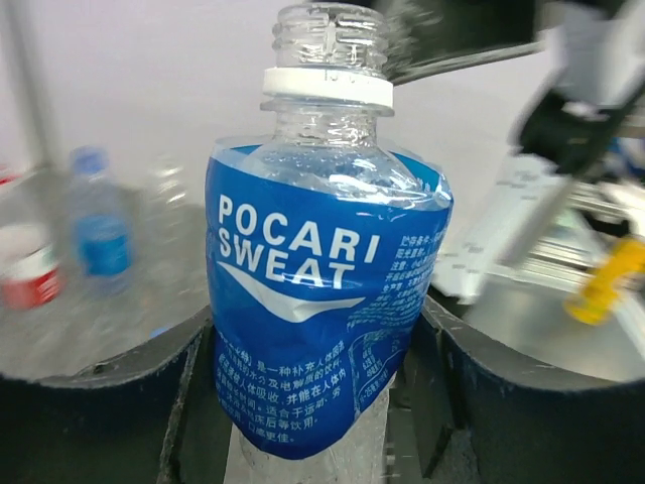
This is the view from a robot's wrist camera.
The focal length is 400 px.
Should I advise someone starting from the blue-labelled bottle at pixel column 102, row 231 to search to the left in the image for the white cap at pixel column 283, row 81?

No.

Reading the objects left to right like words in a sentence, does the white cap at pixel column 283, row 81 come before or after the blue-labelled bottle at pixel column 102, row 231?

After.

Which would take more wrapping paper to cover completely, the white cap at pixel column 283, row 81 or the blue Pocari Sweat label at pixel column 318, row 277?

The blue Pocari Sweat label.

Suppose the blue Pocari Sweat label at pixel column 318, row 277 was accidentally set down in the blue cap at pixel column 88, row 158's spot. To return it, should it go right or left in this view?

Right.

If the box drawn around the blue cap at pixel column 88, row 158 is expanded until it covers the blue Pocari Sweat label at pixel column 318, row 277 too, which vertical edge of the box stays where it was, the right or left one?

Left.

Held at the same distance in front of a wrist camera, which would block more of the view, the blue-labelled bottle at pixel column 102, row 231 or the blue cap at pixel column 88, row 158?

The blue-labelled bottle.

